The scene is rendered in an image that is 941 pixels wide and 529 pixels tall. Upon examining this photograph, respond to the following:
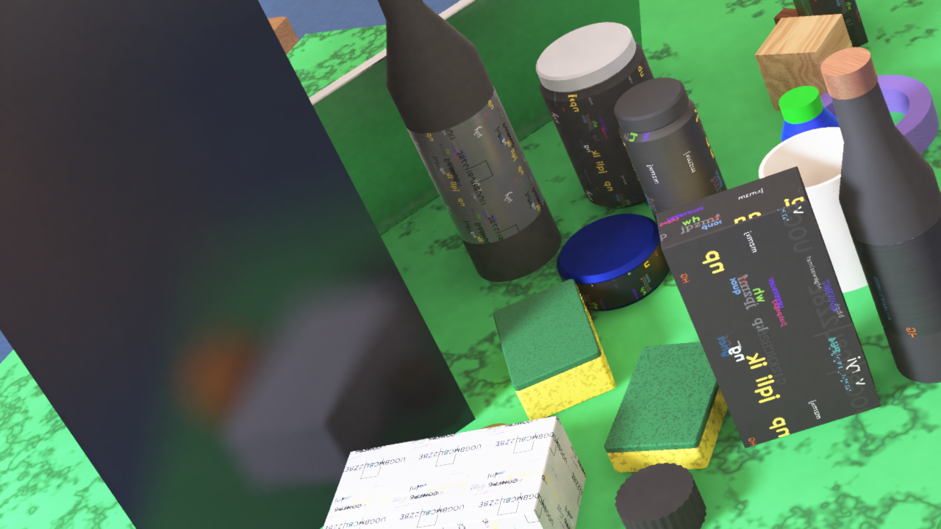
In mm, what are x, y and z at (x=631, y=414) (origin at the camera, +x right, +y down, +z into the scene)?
(109, 102, 1201)

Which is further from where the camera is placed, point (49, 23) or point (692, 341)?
point (692, 341)

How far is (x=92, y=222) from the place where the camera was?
1.122m

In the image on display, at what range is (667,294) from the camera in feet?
4.398

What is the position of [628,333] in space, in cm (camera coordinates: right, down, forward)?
(11.8, 5.2, 132.0)

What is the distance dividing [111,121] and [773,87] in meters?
0.607

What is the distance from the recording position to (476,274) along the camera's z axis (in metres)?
1.471

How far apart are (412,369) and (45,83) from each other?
344 millimetres

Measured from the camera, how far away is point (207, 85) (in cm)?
112.7

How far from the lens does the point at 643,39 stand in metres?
1.691

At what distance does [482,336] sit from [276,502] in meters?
0.232

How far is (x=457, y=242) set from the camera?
152.5 centimetres

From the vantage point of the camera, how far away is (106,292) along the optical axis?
1142mm

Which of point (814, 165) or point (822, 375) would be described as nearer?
point (822, 375)

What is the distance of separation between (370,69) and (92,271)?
36.8 centimetres

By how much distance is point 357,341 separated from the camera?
4.071 feet

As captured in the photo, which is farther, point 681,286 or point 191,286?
point 191,286
